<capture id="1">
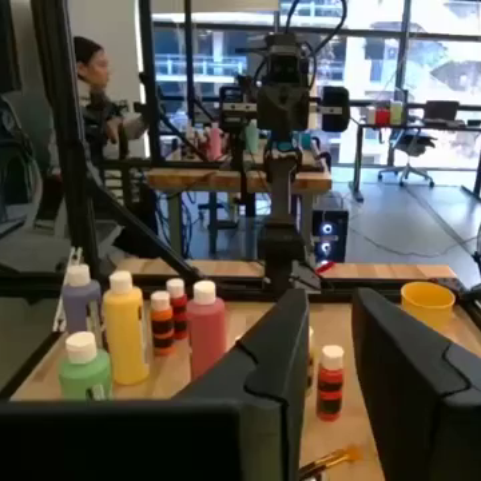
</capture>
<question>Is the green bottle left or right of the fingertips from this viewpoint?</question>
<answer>Left.</answer>
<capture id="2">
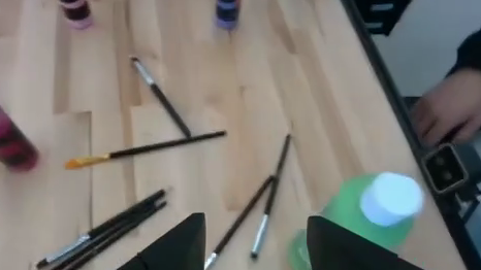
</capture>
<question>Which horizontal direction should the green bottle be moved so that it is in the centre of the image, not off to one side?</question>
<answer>Left.</answer>
